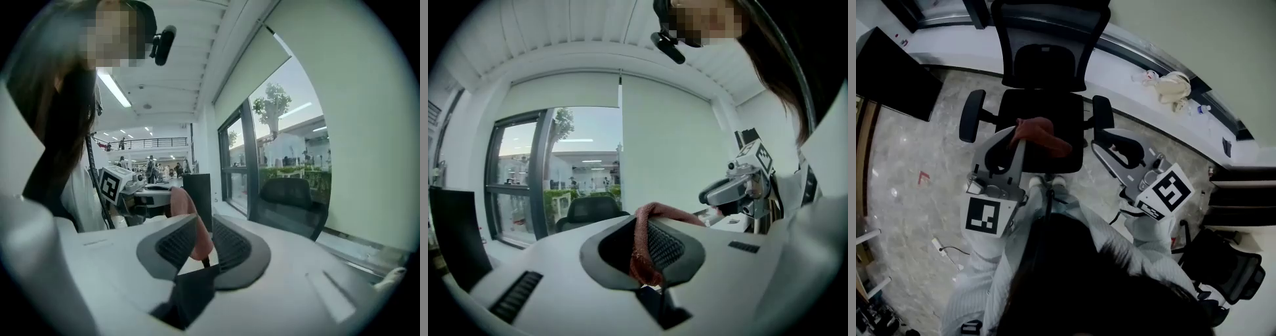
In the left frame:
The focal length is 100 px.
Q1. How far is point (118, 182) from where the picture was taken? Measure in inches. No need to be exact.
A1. 7

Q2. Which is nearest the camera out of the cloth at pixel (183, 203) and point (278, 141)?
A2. cloth at pixel (183, 203)

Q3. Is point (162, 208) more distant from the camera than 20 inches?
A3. no

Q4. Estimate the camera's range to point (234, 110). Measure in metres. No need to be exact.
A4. 1.27

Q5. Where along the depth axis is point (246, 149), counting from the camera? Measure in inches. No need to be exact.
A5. 47

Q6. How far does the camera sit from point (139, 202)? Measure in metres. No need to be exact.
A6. 0.19

